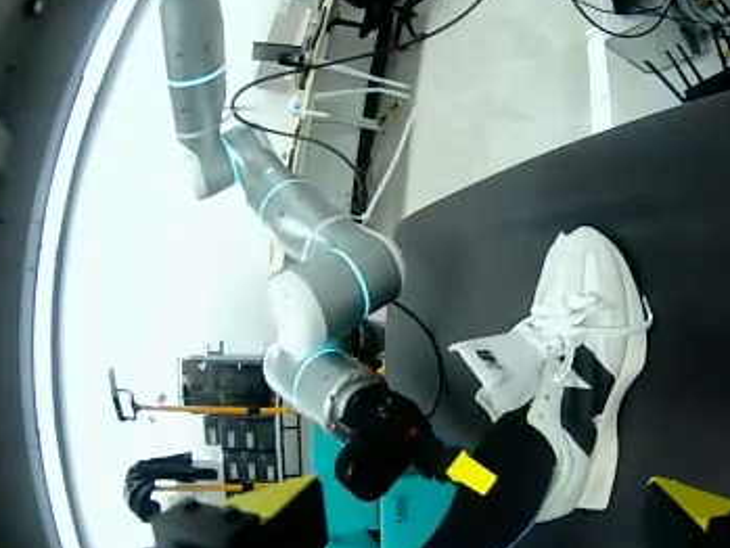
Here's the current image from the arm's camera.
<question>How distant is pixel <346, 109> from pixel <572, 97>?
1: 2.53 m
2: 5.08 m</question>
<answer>1</answer>
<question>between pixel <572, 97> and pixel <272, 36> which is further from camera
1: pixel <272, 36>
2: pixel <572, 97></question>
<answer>1</answer>
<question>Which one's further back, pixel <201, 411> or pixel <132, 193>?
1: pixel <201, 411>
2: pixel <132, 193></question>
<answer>2</answer>
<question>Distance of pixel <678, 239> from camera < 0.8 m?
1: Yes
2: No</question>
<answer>1</answer>
